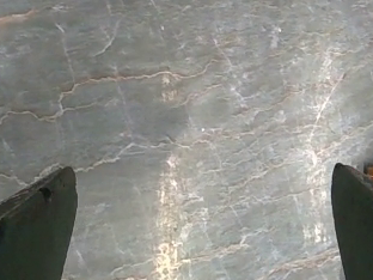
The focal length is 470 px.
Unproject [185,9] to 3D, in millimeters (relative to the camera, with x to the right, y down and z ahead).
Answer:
(0, -58, 207)

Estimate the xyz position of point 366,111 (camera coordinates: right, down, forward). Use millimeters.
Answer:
(97, -15, 247)

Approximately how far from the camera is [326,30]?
231 mm

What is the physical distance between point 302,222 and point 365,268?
0.423ft

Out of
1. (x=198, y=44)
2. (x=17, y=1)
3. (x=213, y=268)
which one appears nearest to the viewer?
(x=17, y=1)

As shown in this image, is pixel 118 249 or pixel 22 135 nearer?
pixel 22 135

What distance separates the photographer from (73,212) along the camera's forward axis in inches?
5.87

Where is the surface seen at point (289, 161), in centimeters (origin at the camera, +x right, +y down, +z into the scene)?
(5.3, 1.1, 23.8)

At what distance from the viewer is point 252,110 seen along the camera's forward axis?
0.23 m

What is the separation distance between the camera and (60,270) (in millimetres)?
136

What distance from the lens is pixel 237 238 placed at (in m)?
0.23

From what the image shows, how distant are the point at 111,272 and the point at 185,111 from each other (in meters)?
0.08

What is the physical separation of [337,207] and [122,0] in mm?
121

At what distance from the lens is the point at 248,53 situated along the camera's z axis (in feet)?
0.72

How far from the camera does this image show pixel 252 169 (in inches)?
9.10

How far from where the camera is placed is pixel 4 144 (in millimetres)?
193

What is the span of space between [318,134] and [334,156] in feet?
0.05

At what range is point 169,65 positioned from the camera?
8.22 inches

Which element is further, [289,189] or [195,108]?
[289,189]

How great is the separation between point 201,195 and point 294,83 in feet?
0.24

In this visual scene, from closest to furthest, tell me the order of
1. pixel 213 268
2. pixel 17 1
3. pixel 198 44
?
pixel 17 1
pixel 198 44
pixel 213 268

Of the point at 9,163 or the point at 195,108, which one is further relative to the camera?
the point at 195,108

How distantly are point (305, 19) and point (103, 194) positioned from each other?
0.418 feet
